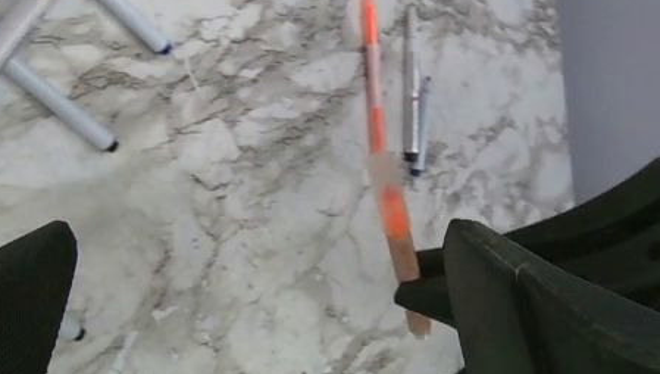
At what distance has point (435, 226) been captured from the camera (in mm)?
570

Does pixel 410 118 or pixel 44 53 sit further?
pixel 410 118

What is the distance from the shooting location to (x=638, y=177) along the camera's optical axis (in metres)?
0.26

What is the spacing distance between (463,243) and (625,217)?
14.7cm

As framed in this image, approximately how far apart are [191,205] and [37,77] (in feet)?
0.38

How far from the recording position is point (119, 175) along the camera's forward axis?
1.069 feet

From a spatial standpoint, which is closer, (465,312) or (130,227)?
(465,312)

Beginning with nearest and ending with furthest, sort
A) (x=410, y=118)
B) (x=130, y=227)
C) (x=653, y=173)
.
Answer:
1. (x=653, y=173)
2. (x=130, y=227)
3. (x=410, y=118)

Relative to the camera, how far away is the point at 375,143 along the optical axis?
49.3 cm

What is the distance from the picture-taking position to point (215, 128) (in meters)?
0.37

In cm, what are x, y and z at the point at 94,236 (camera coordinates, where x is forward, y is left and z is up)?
(31.6, 11.9, -2.5)

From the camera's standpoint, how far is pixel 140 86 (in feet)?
1.09

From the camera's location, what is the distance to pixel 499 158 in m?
0.66

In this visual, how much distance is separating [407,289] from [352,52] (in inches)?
9.31

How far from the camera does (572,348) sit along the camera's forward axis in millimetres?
88

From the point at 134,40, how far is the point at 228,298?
0.16 m

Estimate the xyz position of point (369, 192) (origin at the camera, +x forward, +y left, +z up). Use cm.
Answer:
(49.4, -3.0, -0.3)

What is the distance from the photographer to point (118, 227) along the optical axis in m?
0.33

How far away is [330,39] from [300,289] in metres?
0.18

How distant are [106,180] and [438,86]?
1.105 ft

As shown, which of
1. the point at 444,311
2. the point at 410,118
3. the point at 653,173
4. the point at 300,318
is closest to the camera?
the point at 653,173

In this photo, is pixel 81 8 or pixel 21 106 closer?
pixel 21 106

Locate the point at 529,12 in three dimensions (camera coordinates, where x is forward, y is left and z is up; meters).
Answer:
(0.719, -0.223, 0.196)
